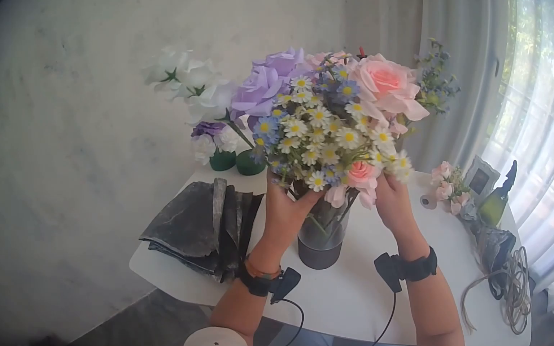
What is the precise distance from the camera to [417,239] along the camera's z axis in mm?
249

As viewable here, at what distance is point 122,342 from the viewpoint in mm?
807

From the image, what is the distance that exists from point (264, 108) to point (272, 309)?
1.246ft

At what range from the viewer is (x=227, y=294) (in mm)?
329

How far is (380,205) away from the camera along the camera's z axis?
0.263 meters

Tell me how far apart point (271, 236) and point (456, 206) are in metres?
0.530

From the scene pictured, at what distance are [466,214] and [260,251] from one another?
0.553 meters

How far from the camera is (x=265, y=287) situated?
1.040 feet

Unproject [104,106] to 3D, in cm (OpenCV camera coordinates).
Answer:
(-65.9, -27.5, 63.0)

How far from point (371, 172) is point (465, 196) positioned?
0.455m

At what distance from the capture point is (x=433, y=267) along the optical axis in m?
0.237

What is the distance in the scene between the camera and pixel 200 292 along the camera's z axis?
1.367 feet

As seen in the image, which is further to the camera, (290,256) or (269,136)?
(290,256)

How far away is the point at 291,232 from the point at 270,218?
35 millimetres

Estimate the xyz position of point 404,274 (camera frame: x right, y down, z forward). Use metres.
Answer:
(0.193, 0.149, 0.267)

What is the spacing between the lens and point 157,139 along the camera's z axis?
2.531 feet

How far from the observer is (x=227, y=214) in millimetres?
528

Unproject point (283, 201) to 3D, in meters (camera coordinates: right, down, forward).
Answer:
(0.008, 0.038, 0.299)

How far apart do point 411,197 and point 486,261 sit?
29.8 centimetres
